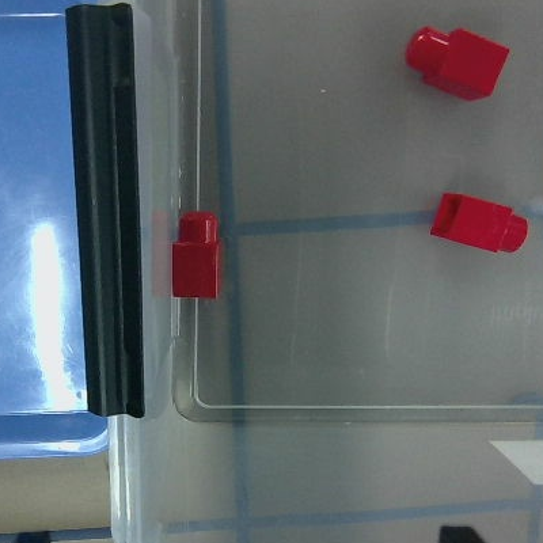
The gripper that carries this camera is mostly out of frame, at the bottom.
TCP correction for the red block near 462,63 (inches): right by 6.3, then up by 7.6
